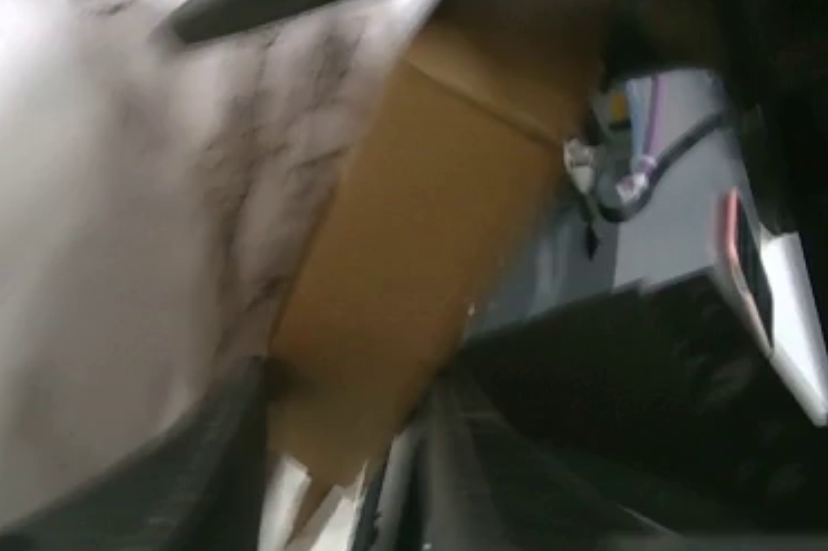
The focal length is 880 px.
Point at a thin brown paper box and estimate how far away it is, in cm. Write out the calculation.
Position in the image: (455, 166)
Edges: (357, 145), (527, 231)
Apparent size = sqrt((527 - 357)^2 + (231 - 145)^2) = 191 px
Real size ≈ 2.7 cm
Depth = focal length * real size / apparent size = 880 * 2.7 / 191 = 12.4 cm
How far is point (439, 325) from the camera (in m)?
0.134
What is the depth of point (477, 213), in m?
0.122
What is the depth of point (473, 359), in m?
0.184
